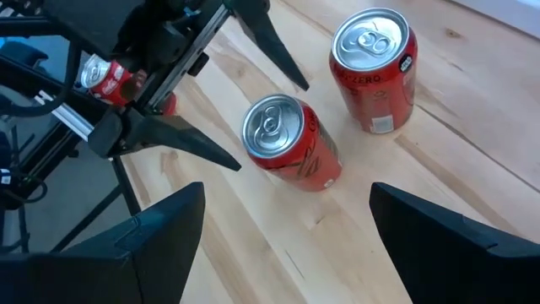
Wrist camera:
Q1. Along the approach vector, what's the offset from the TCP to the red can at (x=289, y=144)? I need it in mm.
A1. 95 mm.

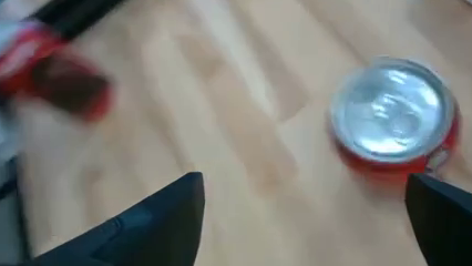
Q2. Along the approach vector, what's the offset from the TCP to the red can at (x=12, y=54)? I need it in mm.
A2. 211 mm.

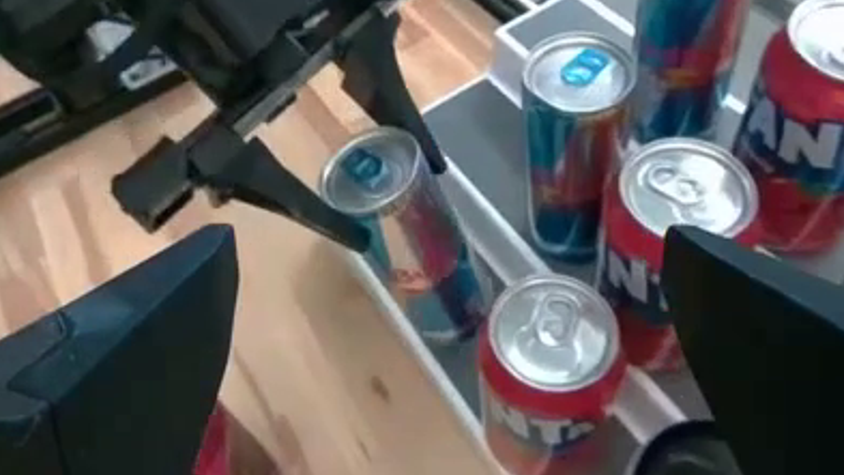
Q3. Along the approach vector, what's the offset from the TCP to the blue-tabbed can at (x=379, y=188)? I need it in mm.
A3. 194 mm.

